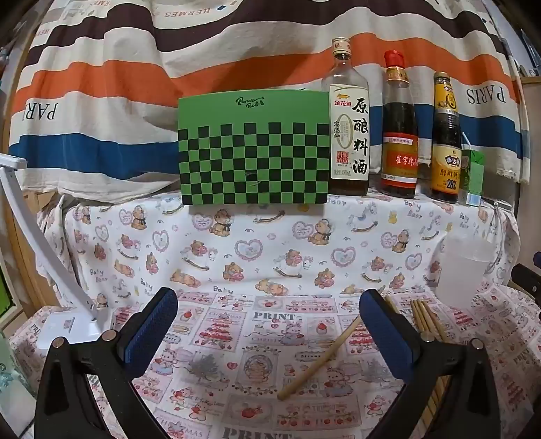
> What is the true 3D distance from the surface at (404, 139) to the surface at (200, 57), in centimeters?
They're about 33.5 cm apart.
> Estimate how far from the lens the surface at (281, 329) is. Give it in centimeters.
Estimated at 23.7 cm.
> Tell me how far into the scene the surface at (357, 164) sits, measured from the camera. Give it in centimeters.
Estimated at 28.2 cm.
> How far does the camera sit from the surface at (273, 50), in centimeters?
Roughly 26.9 cm from the viewpoint.
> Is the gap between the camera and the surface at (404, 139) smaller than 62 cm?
yes
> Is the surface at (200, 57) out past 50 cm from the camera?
no
